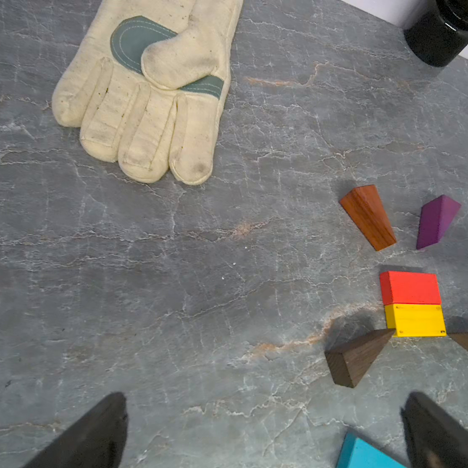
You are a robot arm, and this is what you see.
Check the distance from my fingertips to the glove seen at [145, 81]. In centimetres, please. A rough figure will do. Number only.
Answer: 28
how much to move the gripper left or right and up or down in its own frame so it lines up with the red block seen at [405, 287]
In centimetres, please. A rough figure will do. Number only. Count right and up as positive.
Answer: (14, -7)
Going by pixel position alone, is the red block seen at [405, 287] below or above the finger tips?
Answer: above
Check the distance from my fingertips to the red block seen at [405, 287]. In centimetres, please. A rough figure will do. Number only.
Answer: 23
